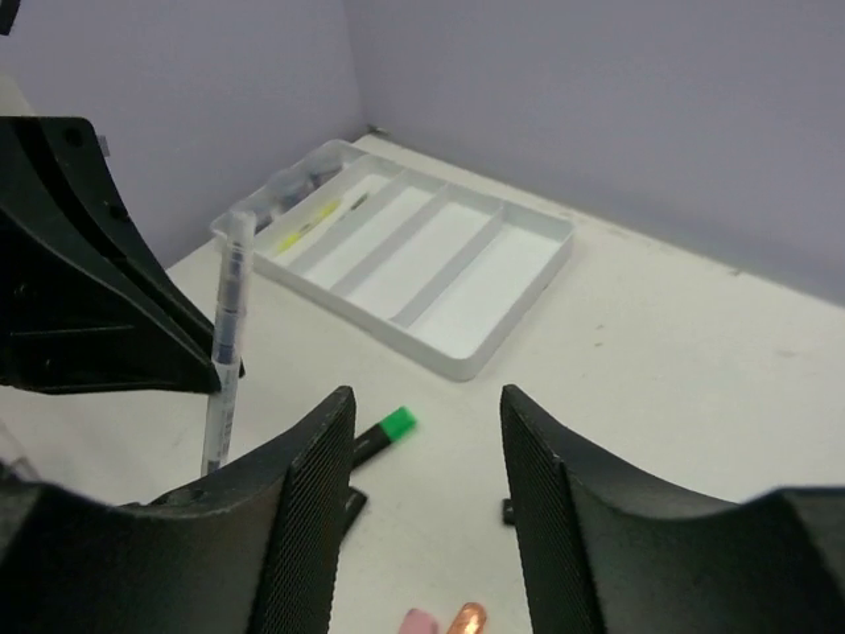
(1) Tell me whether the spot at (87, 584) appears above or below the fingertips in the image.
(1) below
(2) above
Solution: 1
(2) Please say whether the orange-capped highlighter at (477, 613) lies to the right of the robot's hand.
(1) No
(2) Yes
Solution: 2
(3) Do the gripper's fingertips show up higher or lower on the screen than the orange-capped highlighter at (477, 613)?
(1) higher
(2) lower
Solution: 1
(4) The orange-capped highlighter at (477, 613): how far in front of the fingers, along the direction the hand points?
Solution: 6 mm
